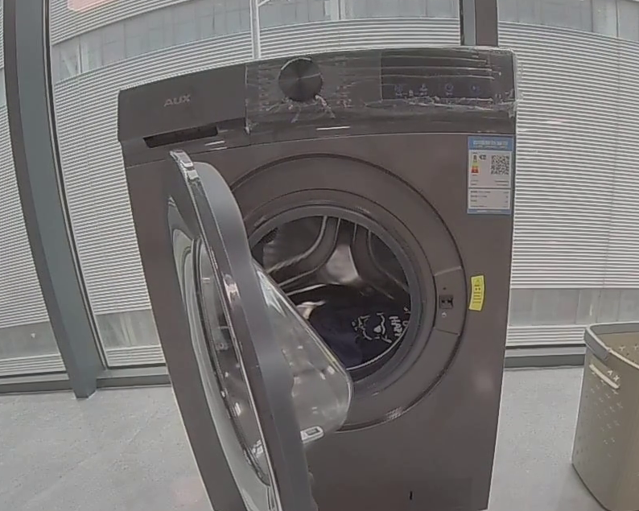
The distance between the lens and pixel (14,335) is 166.1 centimeters.
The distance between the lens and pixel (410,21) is 127.6 centimeters.
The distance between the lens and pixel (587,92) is 120.3 centimeters.
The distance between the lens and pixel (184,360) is 71.3 centimeters.
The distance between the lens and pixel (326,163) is 61.9 centimeters.
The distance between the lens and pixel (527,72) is 121.9 centimeters.
